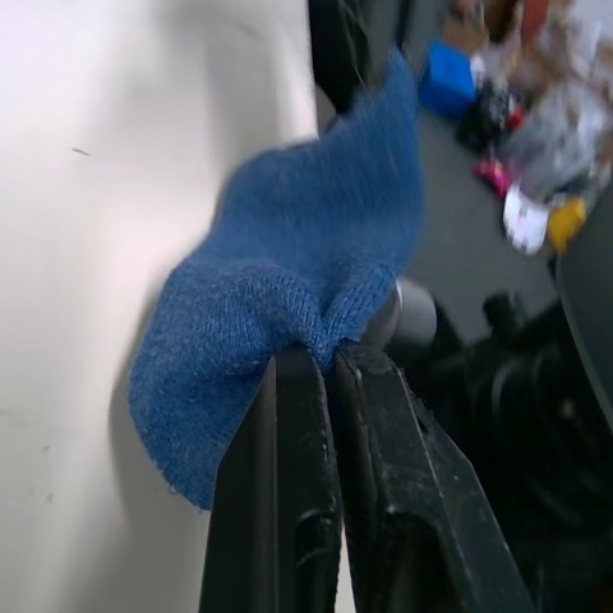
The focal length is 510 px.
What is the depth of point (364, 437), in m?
0.07
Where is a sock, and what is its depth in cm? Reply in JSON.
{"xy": [305, 252], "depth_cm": 14.3}
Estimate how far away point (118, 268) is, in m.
0.16
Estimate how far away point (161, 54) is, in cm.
24.7
